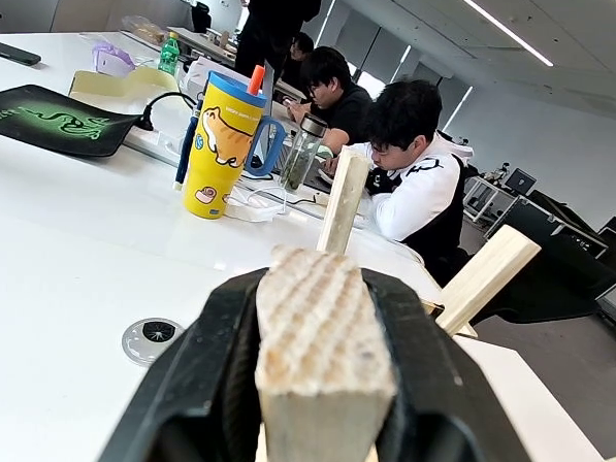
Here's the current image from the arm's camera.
- What's the camera's distance to the spot at (x=13, y=311) in inches? Leave out the unit.
= 10.2
- Compare the depth of the spot at (x=207, y=143) and the spot at (x=114, y=351); which is closer to the camera?
= spot at (x=114, y=351)
- How much farther off is the spot at (x=282, y=190) than the spot at (x=44, y=224) in inches? Leave out the unit.
= 16.9
